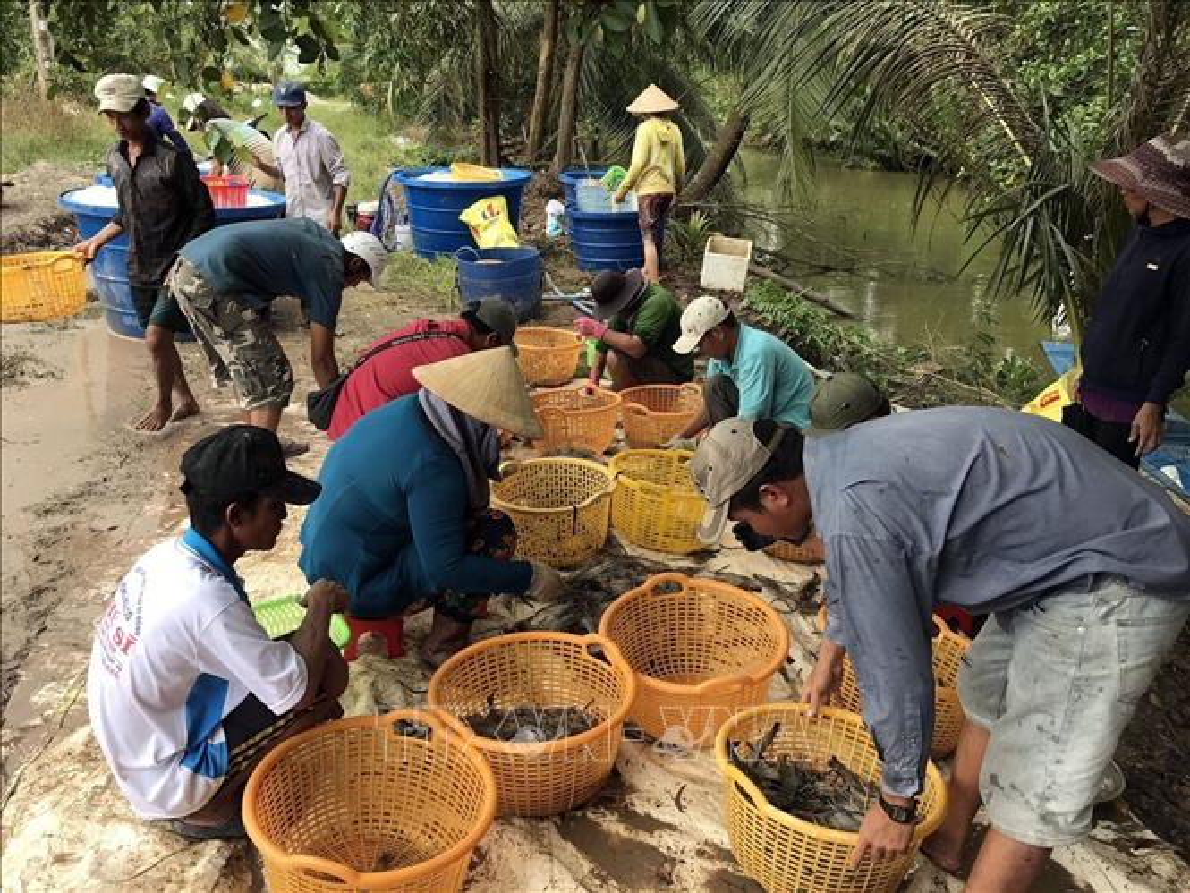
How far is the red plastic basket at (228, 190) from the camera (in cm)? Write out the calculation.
Edges: (205, 186), (248, 186)
True span ≈ 28.7 cm
Span in the image = 248 - 205 = 43 px
Focal length ≈ 910 px
Depth = focal length · true span / span in the image = 910 · 28.7 / 43 = 607.4 cm
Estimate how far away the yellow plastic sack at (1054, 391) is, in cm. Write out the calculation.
Edges: (1024, 412), (1079, 367)
True span ≈ 30.9 cm
Span in the image = √((1079 - 1024)² + (412 - 367)²) = 71 px
Depth = focal length · true span / span in the image = 910 · 30.9 / 71 = 396.0 cm
